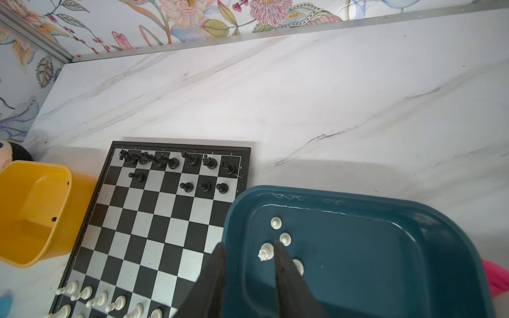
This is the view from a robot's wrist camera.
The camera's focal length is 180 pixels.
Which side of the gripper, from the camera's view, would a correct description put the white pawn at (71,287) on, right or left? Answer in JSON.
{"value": "left"}
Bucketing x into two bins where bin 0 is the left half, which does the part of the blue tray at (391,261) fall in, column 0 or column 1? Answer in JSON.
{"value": "column 1"}
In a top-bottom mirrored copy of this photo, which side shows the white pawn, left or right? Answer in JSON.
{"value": "left"}
